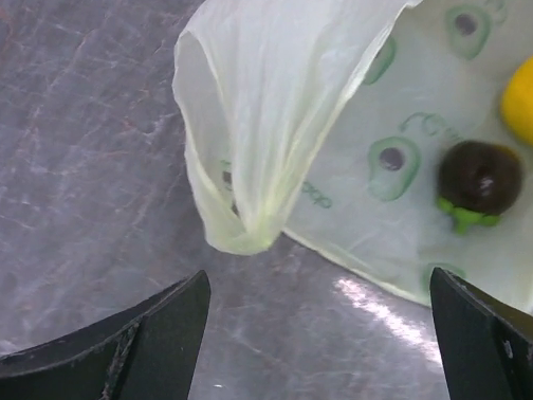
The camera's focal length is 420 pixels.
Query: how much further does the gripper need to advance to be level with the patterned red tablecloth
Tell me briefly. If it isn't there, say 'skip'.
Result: skip
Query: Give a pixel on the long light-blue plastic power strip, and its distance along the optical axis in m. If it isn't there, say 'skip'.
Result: skip
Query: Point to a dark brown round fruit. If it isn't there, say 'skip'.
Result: (480, 174)
